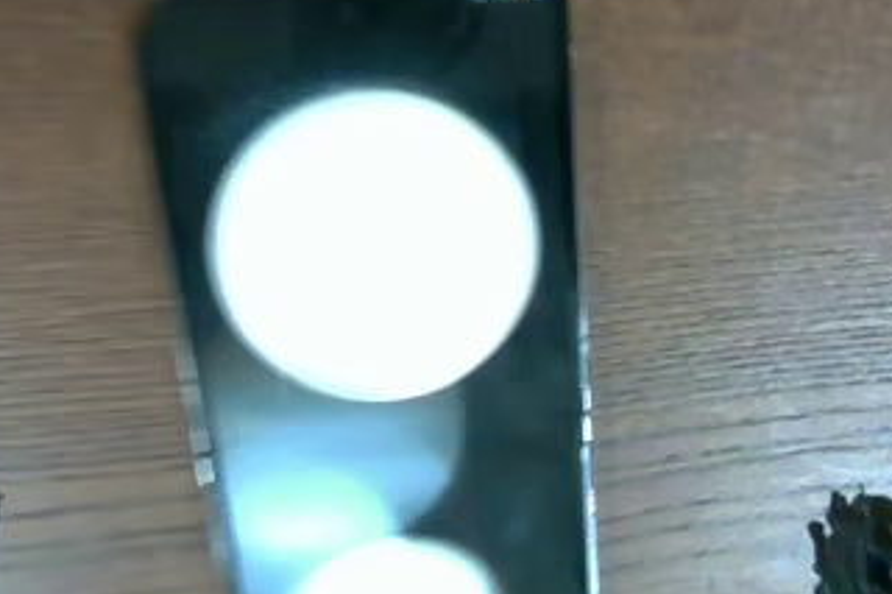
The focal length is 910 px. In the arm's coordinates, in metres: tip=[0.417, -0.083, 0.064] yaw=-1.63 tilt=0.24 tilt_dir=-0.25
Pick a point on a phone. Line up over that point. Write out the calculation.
Phone: pixel (355, 85)
Spot straight below the gripper: (400, 323)
Offset right in the picture ≈ -0.007 m
Offset up in the picture ≈ 0.042 m
Picture right, in the arm's axes = (cos(yaw), sin(yaw)) = (cos(-1.63), sin(-1.63)) = (-0.059, -0.998)
Picture up, in the arm's axes = (-sin(yaw), cos(yaw)) = (0.998, -0.059)
Move = offset right × picture right + offset up × picture up = -0.007 × (-0.059, -0.998) + 0.042 × (0.998, -0.059) = (0.042, 0.005) m
Target = tip + move = (0.417, -0.083) + (0.042, 0.005) = (0.459, -0.078) m
Distance to move = √(0.042² + 0.005²) = 0.042 m
Lined up before moving (within 0.02 m)? 0.042 ≥ 0.02, so no
